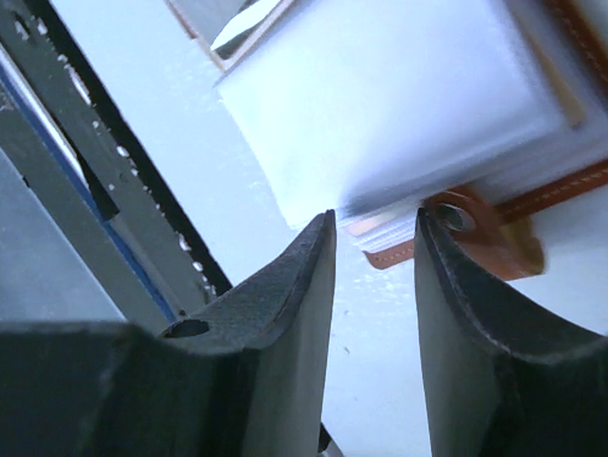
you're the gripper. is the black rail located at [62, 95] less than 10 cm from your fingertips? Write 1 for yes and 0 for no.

0

